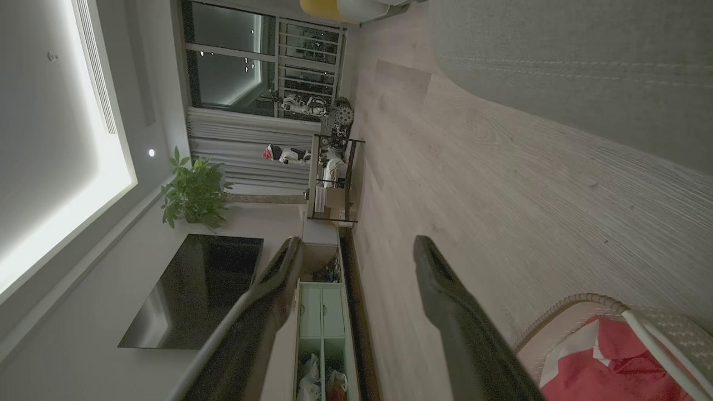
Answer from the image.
The low cabinet seen at (321, 322) lies at roughly 1.78 m from the camera.
The camera is separated from the plant seen at (191, 191) by 2.84 m.
The estimated depth of the dark screen seen at (194, 289) from the camera is 2.16 m.
The range from the camera to the basket seen at (574, 303) is 0.36 m.
Weighing the spot at (113, 293) against the spot at (421, 21) for camera distance, the nearer is the spot at (421, 21).
Between the spot at (321, 333) and the spot at (149, 195), the one closer to the camera is the spot at (321, 333).
